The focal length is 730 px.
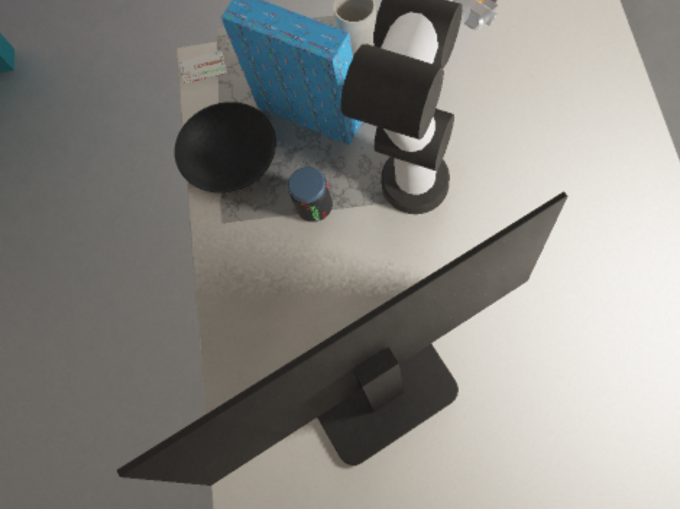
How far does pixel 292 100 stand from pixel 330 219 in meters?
0.222

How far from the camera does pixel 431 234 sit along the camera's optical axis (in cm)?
129.5

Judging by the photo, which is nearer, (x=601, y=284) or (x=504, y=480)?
(x=504, y=480)

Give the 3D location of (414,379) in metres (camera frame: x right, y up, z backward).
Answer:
(0.122, -0.203, -1.209)

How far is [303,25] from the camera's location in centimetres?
112.4

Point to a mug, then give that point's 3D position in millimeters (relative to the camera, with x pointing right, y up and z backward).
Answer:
[356, 10], at (31, 475, -1403)

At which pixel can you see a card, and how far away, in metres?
(203,67), 1.451 metres

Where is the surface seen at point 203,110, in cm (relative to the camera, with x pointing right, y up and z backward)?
(-25.1, 26.6, -136.6)

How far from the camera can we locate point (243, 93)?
4.673 ft

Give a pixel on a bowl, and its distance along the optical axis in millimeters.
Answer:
(224,146), 1386 millimeters

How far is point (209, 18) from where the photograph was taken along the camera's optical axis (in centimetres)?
254.0

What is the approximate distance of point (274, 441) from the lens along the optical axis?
3.540ft

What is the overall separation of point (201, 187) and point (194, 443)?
0.604 meters

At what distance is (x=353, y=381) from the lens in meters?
1.028

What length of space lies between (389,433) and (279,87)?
0.610 meters

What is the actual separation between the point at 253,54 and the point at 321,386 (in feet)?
1.883

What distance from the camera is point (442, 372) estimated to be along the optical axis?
1.208 meters

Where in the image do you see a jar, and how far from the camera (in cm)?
[310,194], 122.9 cm

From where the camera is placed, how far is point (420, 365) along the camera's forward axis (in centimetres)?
121.5

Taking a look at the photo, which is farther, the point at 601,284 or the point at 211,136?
the point at 211,136
